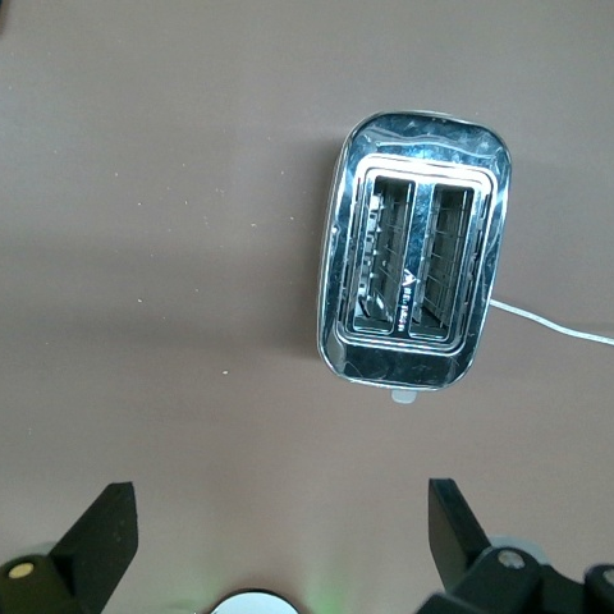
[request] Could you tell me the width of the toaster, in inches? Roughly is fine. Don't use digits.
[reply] Six inches.
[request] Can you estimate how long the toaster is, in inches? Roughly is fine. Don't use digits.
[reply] Ten inches.
